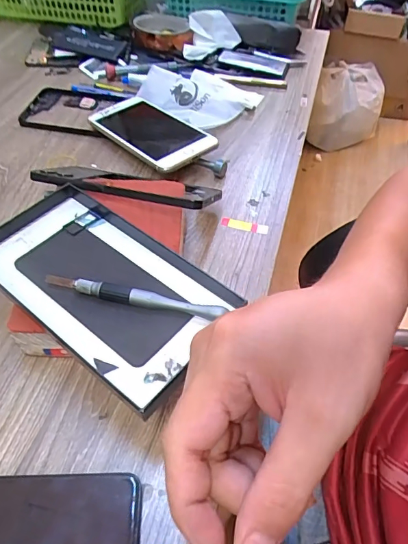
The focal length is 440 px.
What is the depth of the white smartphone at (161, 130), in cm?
48.9
